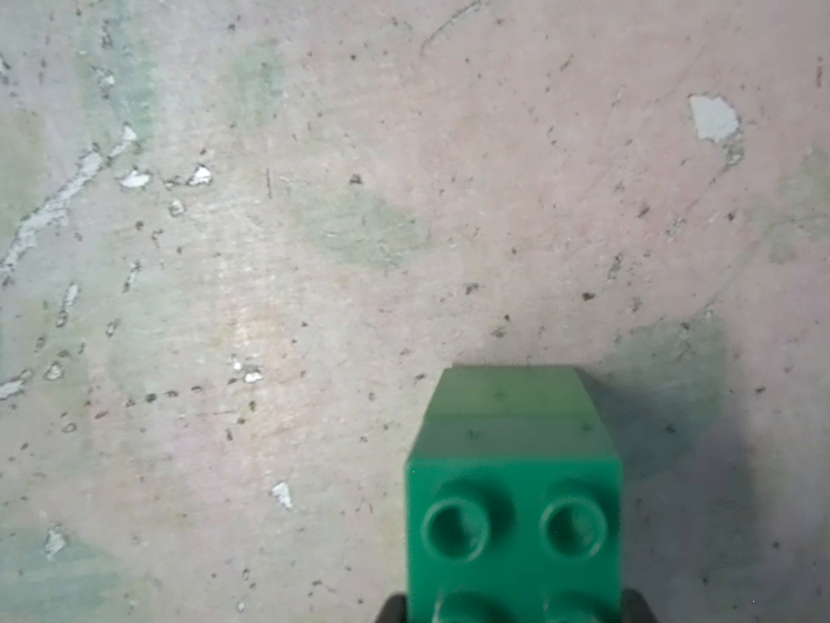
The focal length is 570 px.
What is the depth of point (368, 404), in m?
0.143
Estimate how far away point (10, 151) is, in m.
0.141
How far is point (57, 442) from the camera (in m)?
0.147
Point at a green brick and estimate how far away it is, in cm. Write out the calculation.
Location: (511, 462)
Edges: (408, 574), (620, 574)
Apparent size = 620 - 408 = 212 px
True size ≈ 3.0 cm
Distance = focal length · true size / apparent size = 570 · 3.0 / 212 = 8.1 cm
